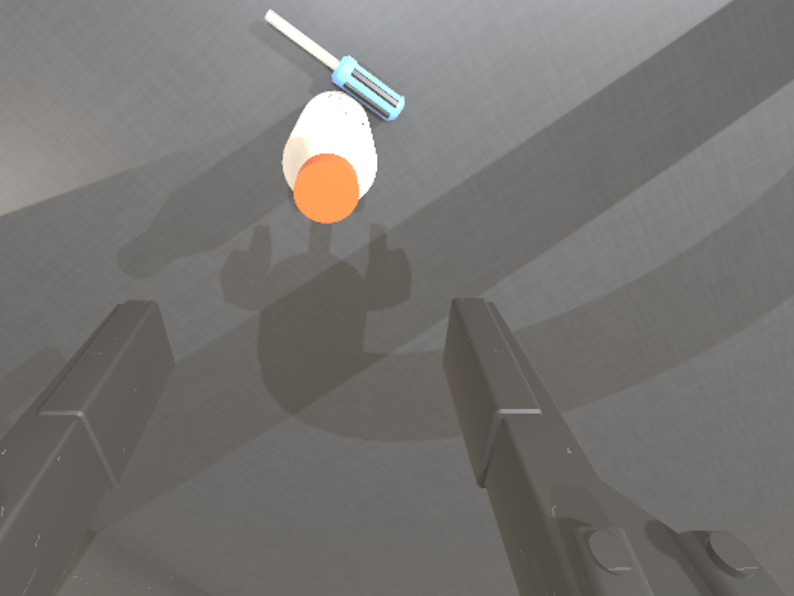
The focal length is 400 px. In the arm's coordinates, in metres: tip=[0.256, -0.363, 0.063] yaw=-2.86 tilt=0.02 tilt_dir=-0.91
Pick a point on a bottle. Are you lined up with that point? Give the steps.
Bottle: pixel (329, 172)
Spot straight below the gripper: (323, 200)
Offset right in the image ≈ 0.003 m
Offset up in the image ≈ 0.014 m
Image right, in the arm's axes = (cos(yaw), sin(yaw)) = (cos(-2.86), sin(-2.86)) = (-0.961, -0.278)
Image up, in the arm's axes = (-sin(yaw), cos(yaw)) = (0.278, -0.961)
Move = offset right × image right + offset up × image up = 0.003 × (-0.961, -0.278) + 0.014 × (0.278, -0.961) = (0.001, -0.014) m
Target = tip + move = (0.256, -0.363) + (0.001, -0.014) = (0.257, -0.377) m
Length of the move = √(0.001² + (-0.014)²) = 0.014 m
Lined up (within 0.02 m)? 0.014 < 0.02, so yes
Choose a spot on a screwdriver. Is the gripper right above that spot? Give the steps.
Screwdriver: pixel (349, 75)
Spot straight below the gripper: (323, 200)
Offset right in the image ≈ 0.013 m
Offset up in the image ≈ 0.042 m
Image right, in the arm's axes = (cos(yaw), sin(yaw)) = (cos(-2.86), sin(-2.86)) = (-0.961, -0.278)
Image up, in the arm's axes = (-sin(yaw), cos(yaw)) = (0.278, -0.961)
Move = offset right × image right + offset up × image up = 0.013 × (-0.961, -0.278) + 0.042 × (0.278, -0.961) = (-0.001, -0.044) m
Target = tip + move = (0.256, -0.363) + (-0.001, -0.044) = (0.255, -0.407) m
Length of the move = √((-0.001)² + (-0.044)²) = 0.044 m
Lined up (within 0.02 m)? 0.044 ≥ 0.02, so no
